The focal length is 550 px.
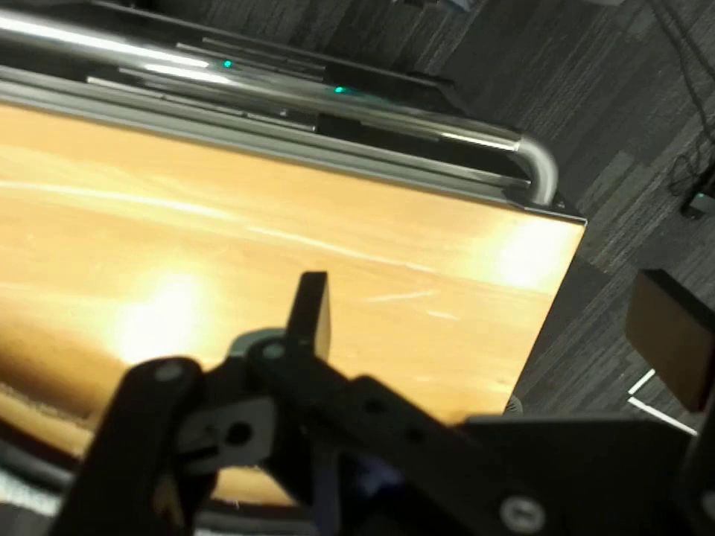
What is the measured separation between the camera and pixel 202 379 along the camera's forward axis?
10.5 cm

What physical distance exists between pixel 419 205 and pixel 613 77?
3.800 ft

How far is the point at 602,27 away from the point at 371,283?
1161mm

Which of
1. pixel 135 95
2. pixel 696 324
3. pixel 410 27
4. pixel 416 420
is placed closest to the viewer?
pixel 416 420

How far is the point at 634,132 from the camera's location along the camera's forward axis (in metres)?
1.447

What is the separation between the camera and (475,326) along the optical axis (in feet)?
1.809

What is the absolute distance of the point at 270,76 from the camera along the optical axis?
0.472m

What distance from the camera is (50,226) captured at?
1.581 ft

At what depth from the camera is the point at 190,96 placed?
470 millimetres

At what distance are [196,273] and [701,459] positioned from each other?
47.4 cm

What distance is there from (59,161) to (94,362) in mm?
200

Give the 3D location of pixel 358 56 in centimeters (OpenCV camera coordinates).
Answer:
(0.4, -49.8, 129.2)

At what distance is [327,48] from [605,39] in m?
0.694

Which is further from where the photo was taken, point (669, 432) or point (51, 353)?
point (51, 353)

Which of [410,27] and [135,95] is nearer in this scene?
[135,95]

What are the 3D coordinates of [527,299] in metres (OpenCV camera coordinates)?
(0.171, 0.032, 0.539)

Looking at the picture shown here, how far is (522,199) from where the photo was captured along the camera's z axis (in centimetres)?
51.5

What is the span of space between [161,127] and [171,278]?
136mm

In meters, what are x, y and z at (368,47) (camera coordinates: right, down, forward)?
(0.027, -0.518, 1.284)

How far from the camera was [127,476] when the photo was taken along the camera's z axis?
81 millimetres

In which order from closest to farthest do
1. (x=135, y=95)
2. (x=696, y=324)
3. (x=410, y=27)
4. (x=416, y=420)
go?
(x=416, y=420) → (x=696, y=324) → (x=135, y=95) → (x=410, y=27)

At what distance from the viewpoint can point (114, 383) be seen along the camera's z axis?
56.0 centimetres
